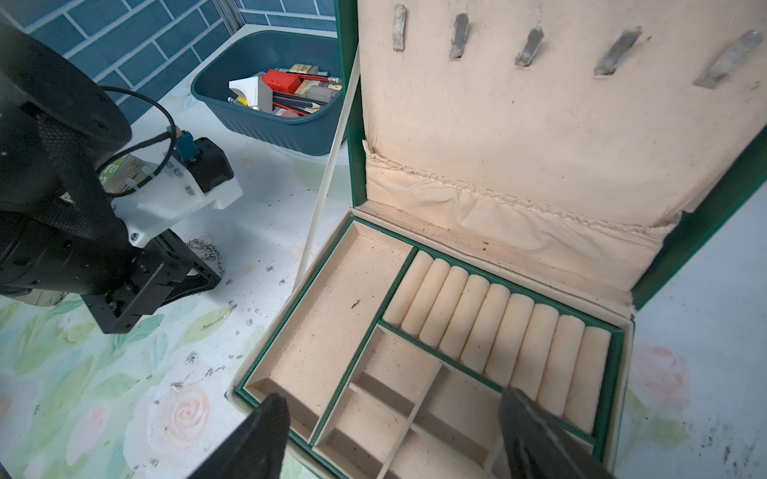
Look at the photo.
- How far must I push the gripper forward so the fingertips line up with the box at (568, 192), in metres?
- 0.119 metres.
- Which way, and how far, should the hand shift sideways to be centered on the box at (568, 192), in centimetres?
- 12.3 centimetres right.
